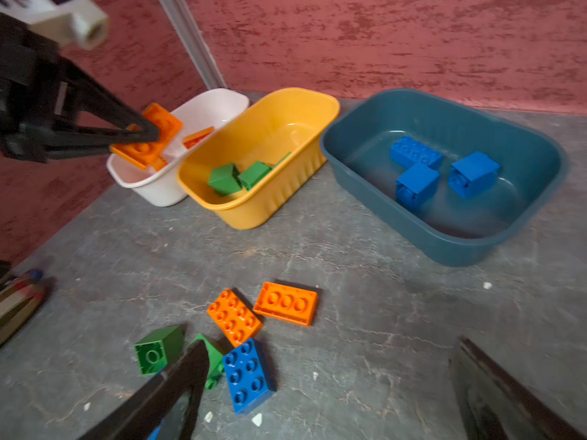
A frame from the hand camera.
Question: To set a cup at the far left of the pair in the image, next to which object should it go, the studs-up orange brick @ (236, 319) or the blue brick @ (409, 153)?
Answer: the studs-up orange brick

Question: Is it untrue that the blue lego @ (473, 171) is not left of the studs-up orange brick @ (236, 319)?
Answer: no

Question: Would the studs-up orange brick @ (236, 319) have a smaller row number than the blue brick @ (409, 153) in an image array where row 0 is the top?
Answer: no

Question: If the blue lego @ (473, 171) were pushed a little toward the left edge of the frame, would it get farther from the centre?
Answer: no

